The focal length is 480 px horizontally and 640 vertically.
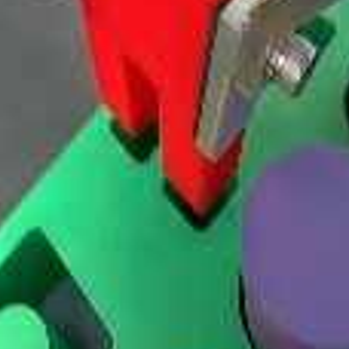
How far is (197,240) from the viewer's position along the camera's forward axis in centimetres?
21.3

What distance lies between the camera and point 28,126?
30.9 cm

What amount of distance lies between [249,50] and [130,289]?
0.388ft

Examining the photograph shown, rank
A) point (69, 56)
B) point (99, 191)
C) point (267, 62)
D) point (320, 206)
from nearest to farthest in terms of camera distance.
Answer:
point (267, 62) → point (320, 206) → point (99, 191) → point (69, 56)

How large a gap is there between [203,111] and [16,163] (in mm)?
194

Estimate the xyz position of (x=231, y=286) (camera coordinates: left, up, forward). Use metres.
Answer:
(-0.023, -0.034, 0.204)

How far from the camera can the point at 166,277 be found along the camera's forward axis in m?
0.209

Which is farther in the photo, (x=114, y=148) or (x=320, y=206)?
(x=114, y=148)

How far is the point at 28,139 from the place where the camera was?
0.306 m

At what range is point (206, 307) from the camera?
20.3 cm

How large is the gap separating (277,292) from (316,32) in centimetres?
14.0

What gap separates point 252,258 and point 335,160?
0.037 meters

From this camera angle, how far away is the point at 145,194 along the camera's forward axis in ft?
0.737

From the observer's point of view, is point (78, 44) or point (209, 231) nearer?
point (209, 231)

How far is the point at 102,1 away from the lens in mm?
157

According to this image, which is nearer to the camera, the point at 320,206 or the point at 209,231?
the point at 320,206

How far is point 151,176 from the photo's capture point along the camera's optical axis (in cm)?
22.7

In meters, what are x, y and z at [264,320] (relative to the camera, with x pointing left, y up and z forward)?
(-0.028, -0.034, 0.157)

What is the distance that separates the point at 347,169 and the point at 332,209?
0.038 feet

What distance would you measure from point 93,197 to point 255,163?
0.250ft

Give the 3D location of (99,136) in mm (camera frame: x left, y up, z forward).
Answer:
(38, 15, 240)

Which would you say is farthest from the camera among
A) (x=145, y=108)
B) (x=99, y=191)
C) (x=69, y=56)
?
(x=69, y=56)

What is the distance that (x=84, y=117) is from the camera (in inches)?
12.00
